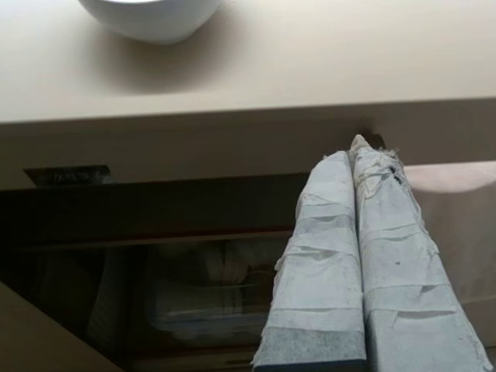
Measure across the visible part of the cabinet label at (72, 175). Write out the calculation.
Actual span ~ 6.6 cm
Opposite edges: (29, 178), (111, 173)
Span in the image = sqrt((111 - 29)**2 + (178 - 173)**2) = 82 px
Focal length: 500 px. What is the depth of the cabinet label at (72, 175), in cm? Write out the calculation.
Depth = focal length * actual span / span in the image = 500 * 6.6 / 82 = 40.2 cm
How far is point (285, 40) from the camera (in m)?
0.362
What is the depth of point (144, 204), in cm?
76.3
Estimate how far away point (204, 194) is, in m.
0.770
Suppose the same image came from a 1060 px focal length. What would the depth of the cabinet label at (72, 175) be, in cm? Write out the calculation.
Depth = focal length * actual span / span in the image = 1060 * 6.6 / 82 = 85.3 cm
